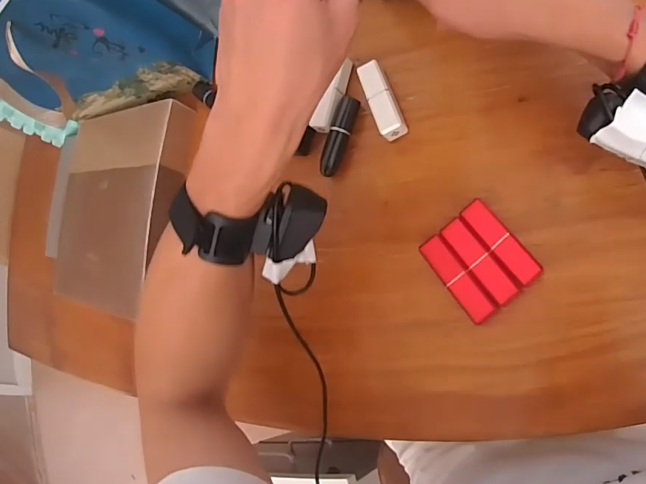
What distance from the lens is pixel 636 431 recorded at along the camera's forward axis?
1.109 ft

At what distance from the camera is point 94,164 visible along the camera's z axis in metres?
0.562

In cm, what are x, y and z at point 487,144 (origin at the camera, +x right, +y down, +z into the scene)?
(13.2, -7.8, 34.4)

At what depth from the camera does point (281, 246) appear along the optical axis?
0.305m

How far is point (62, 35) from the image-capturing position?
38.4 cm

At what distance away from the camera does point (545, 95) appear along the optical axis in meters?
0.327

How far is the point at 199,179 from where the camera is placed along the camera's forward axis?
0.270 m

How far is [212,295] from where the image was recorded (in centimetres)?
29.3

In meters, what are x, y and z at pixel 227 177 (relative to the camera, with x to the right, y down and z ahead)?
(-0.057, -0.036, 0.261)

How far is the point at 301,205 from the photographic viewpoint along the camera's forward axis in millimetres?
301

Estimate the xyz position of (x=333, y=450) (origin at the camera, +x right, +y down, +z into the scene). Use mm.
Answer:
(-1, 418, 847)

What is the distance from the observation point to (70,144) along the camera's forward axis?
630 mm
